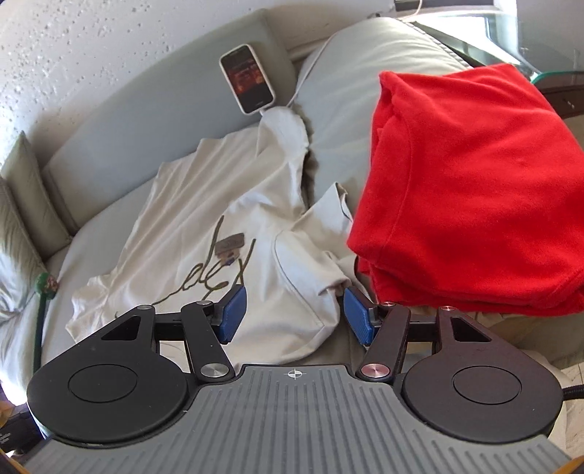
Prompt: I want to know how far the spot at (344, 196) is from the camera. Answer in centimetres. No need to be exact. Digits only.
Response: 30

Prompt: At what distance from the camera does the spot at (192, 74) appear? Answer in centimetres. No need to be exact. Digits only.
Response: 54

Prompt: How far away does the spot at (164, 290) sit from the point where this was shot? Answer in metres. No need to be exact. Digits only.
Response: 0.35

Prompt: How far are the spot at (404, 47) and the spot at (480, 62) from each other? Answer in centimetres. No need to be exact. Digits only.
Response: 27

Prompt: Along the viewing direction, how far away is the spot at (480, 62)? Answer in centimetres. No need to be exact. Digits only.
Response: 44

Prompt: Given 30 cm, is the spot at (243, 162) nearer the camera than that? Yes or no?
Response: no

